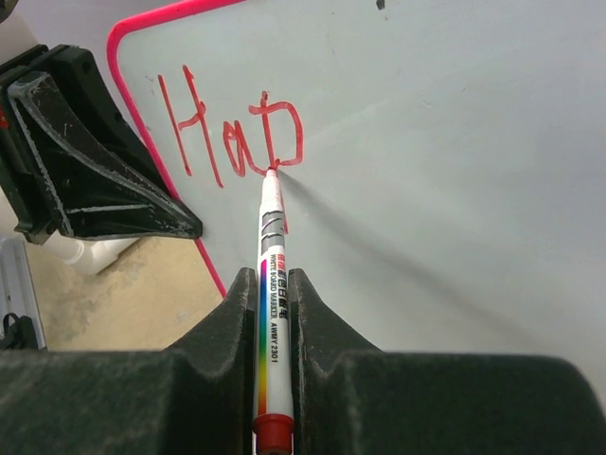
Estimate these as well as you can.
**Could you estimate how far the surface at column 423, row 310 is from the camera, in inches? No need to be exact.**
about 9 in

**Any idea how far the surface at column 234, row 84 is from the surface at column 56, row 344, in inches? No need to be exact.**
about 19 in

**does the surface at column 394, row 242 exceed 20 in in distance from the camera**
no

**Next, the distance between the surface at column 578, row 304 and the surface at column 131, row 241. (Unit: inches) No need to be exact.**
about 19 in

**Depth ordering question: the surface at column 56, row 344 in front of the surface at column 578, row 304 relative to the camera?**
no

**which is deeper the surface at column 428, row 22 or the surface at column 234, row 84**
the surface at column 234, row 84

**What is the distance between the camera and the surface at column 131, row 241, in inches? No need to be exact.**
about 21 in

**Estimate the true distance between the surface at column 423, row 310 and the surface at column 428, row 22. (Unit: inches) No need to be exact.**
about 6 in

